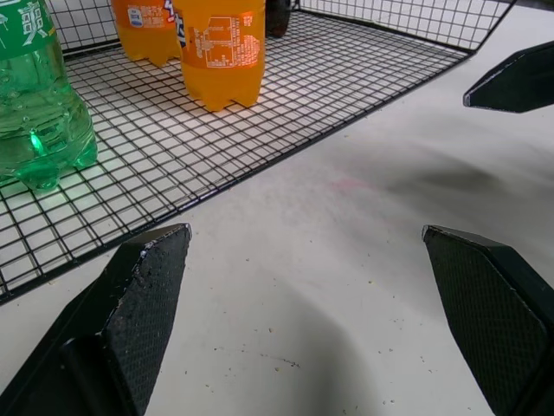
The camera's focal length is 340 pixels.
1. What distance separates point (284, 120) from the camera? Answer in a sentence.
The distance between the camera and point (284, 120) comes out to 25 cm.
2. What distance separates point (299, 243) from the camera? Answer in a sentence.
The distance between the camera and point (299, 243) comes out to 16 cm.
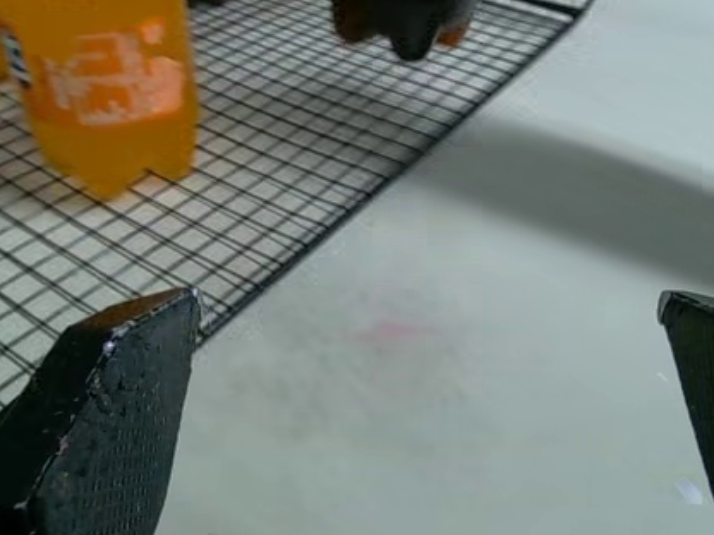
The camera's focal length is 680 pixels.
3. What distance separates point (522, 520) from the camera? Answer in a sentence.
The distance between the camera and point (522, 520) comes out to 17 cm.
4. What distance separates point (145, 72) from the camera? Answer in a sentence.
The distance between the camera and point (145, 72) comes out to 22 cm.
